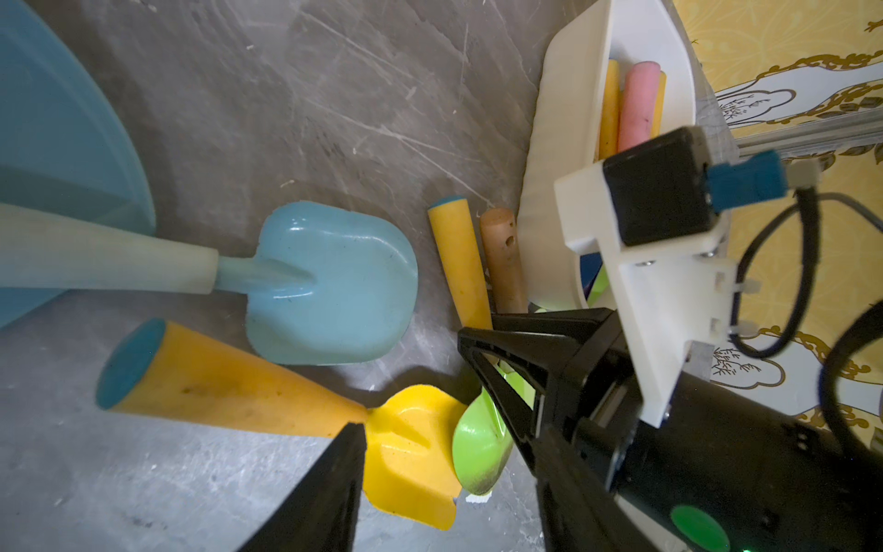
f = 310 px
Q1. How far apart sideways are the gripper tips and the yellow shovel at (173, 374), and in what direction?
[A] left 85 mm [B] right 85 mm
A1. A

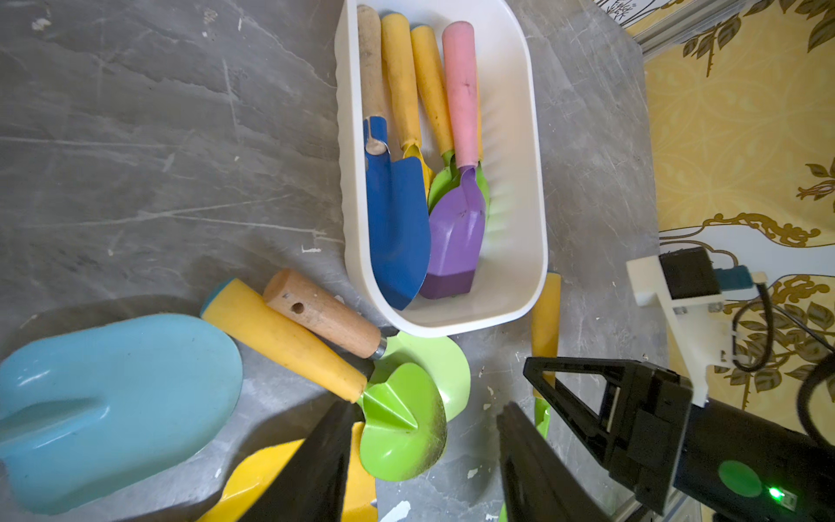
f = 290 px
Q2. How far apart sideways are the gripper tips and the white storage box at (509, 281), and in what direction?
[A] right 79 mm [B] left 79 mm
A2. A

